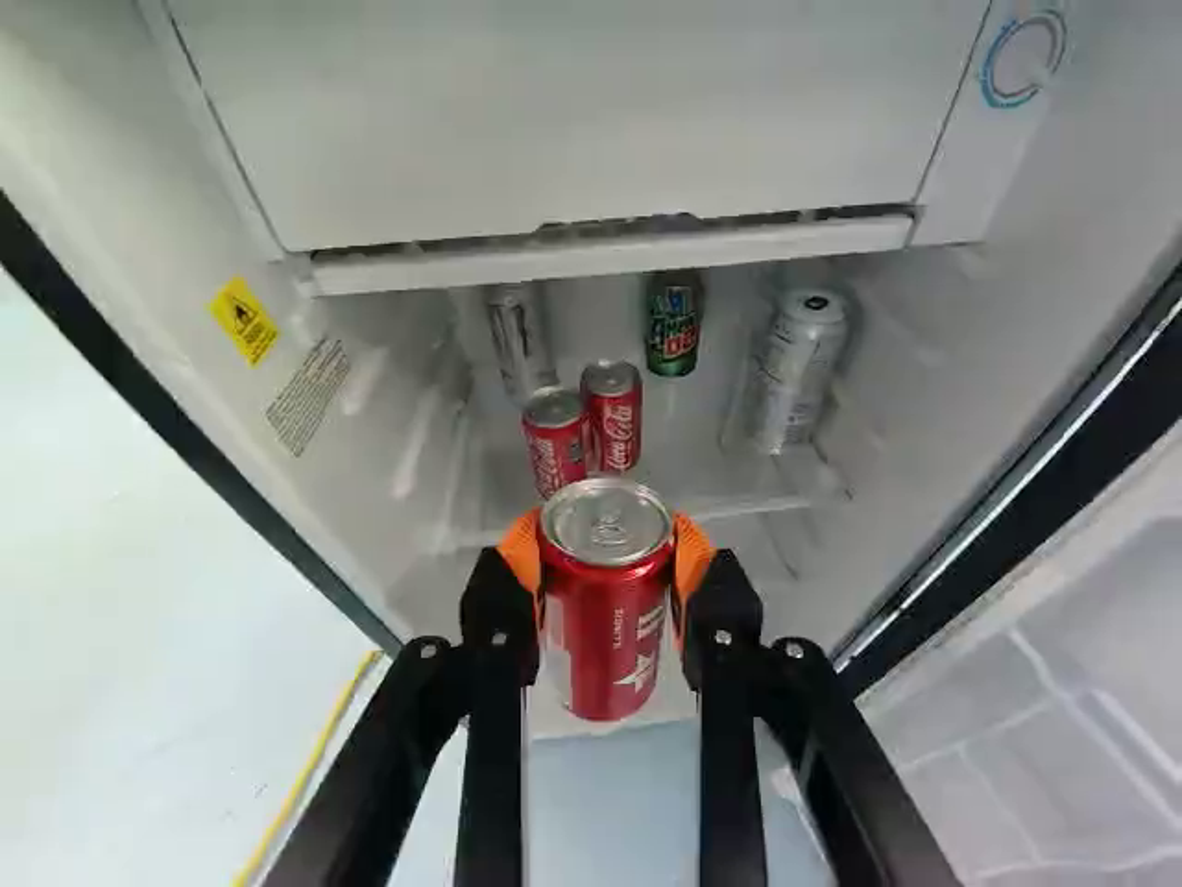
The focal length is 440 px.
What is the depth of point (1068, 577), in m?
0.20
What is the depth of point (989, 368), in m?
0.26
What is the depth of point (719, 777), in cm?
9.2
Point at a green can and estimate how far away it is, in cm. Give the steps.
Location: (673, 326)
Edge pixels: (645, 322), (701, 324)
Size in the image = √((701 − 645)² + (324 − 322)²) = 56 px
True size ≈ 6.5 cm
Distance from the camera = focal length × true size ÷ size in the image = 440 × 6.5 ÷ 56 = 51.1 cm
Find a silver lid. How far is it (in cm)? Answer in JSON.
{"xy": [608, 523], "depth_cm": 17.2}
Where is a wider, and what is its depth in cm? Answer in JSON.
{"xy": [802, 368], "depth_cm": 38.6}
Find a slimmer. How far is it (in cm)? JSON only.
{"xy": [519, 342], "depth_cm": 47.0}
